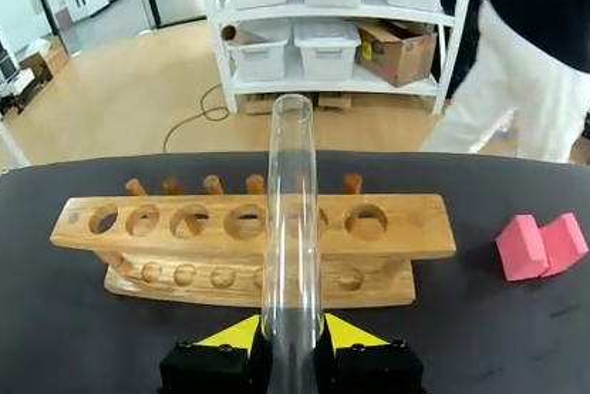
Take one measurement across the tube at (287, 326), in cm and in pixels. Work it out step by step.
True span ≈ 2.0 cm
Edges: (262, 326), (322, 326)
Span in the image = 322 - 262 = 60 px
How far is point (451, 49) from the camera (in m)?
1.179
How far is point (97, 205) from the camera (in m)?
0.159
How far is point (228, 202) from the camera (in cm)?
15.6
